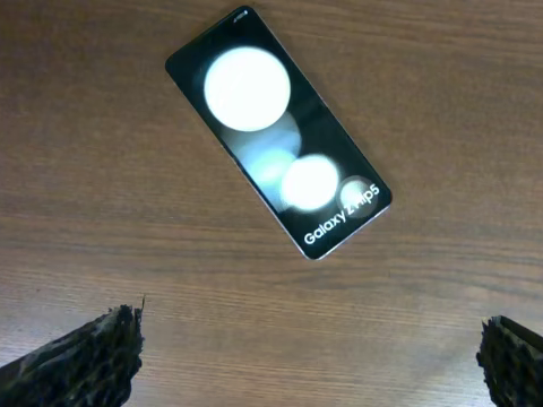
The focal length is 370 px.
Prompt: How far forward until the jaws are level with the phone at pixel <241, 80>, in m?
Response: 0.182m.

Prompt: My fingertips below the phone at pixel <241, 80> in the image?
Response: Yes.

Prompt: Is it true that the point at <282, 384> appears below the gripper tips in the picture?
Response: Yes.

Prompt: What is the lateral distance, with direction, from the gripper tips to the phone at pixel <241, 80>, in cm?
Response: Left 5.0cm.

